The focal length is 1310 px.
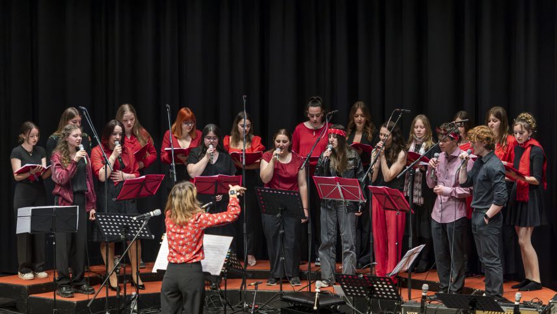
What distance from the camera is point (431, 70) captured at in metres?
16.2

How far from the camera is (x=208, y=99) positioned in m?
18.5

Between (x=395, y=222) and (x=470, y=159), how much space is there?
1258 mm

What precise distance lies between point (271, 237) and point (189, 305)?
4.01 meters

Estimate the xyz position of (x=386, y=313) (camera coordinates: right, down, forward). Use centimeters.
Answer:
(105, 151, 1271)

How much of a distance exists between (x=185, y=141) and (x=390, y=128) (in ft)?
9.09

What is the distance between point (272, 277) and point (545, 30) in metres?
4.27

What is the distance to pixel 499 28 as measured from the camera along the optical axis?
15.7 metres

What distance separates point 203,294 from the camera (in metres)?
10.8

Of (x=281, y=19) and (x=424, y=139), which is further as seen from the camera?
(x=281, y=19)

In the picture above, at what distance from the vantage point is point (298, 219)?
14.6m

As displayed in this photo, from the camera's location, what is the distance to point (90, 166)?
46.3 feet

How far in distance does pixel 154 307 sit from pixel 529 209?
13.4 ft

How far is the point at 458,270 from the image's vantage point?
12992mm

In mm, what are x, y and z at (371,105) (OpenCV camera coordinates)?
(1233, -679, 17406)

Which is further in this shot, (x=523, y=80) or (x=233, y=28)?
(x=233, y=28)

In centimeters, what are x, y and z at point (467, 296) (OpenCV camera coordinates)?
(145, 107, 1006)

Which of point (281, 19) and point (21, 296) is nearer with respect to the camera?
point (21, 296)

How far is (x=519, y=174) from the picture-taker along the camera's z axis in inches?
514

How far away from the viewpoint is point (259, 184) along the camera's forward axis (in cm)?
1675

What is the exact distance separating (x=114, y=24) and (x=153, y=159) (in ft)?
11.2
